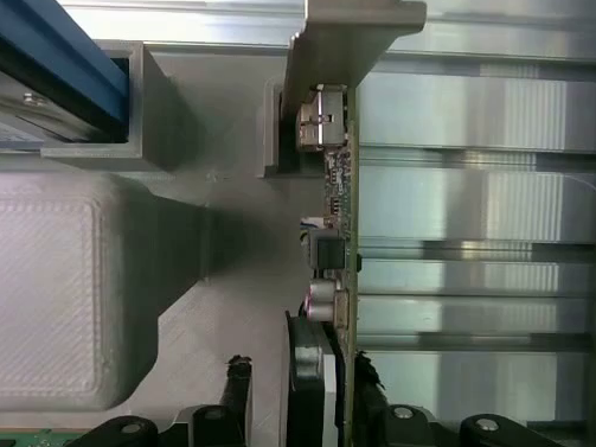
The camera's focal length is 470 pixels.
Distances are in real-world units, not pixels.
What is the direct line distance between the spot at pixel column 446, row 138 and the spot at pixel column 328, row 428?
13.6 centimeters
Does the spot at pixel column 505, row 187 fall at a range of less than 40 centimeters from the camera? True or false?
true
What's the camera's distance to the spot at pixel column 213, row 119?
19.2 centimeters
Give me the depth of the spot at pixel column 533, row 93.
20.6 centimeters
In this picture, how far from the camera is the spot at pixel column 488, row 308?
20.5 centimeters
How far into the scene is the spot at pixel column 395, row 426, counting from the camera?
10.0 centimeters
